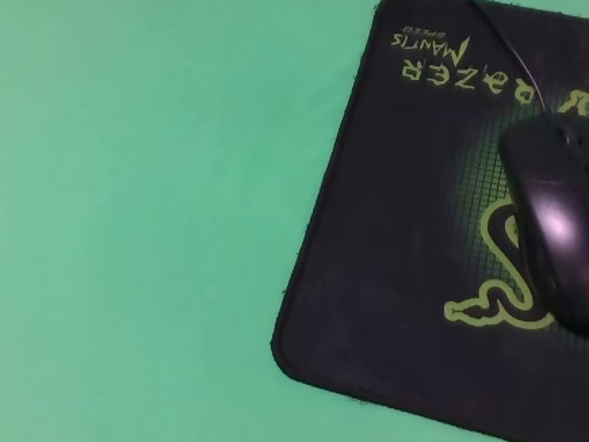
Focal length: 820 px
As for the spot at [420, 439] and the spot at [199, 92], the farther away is the spot at [199, 92].
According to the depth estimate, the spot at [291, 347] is 0.371 m from the camera.
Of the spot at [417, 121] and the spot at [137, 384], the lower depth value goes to the spot at [137, 384].
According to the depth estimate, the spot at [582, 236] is 0.362 m from the camera.
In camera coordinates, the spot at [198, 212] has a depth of 0.410 m.
